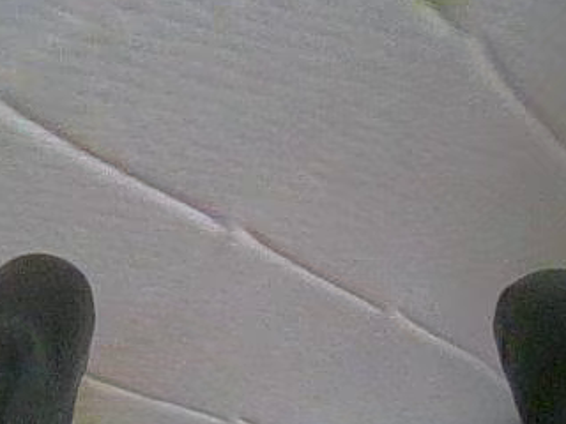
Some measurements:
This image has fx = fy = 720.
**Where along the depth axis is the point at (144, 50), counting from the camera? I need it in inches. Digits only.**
8.4

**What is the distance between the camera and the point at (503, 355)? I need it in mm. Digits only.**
105

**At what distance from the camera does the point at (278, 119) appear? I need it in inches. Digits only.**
9.6

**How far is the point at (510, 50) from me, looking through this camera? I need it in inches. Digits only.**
9.7

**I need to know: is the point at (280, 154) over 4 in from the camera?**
yes

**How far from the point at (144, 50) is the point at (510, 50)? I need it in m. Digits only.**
0.120

